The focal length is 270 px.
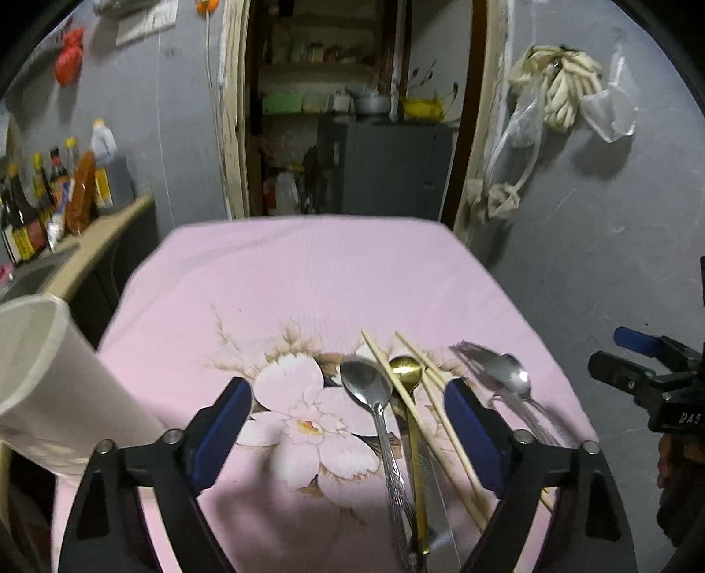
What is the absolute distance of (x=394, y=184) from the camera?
1.053 metres

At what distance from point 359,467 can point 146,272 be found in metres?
0.337

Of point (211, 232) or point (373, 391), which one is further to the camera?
point (211, 232)

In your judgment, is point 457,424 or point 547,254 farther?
point 547,254

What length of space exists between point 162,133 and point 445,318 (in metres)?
0.728

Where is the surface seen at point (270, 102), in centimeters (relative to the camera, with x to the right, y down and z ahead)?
(-48.4, -127.6, 128.4)

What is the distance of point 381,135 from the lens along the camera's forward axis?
0.895 m

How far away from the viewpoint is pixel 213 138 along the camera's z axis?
19.81 inches

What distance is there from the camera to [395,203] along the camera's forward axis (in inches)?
44.04

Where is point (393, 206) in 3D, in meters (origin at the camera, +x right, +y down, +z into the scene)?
(0.199, -0.443, 1.124)

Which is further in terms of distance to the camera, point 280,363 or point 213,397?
point 280,363

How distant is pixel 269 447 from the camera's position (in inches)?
6.20

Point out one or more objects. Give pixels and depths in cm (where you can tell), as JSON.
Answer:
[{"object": "gold spoon", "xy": [406, 368], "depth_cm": 20.5}, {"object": "white paper cup", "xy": [48, 378]}, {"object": "pink cloth-covered counter", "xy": [308, 273], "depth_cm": 30.1}]

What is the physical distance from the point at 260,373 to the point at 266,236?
0.220 meters

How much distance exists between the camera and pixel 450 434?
0.171 meters

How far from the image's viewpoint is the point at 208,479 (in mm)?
64

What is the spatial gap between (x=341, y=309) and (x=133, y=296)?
25.0cm

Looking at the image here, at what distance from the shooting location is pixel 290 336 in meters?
0.232
